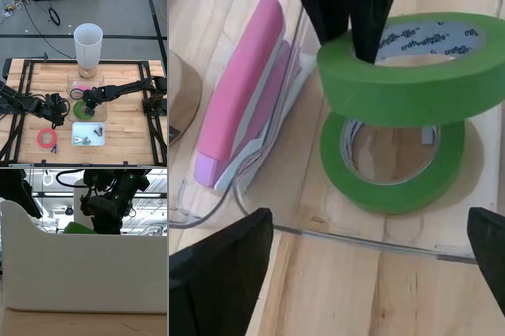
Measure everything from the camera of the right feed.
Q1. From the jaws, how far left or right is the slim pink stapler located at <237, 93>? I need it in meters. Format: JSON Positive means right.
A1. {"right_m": -0.104}

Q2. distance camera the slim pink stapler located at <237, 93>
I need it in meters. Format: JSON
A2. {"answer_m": 0.256}

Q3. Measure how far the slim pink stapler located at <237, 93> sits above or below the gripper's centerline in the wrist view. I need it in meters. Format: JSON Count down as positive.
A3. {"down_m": -0.030}

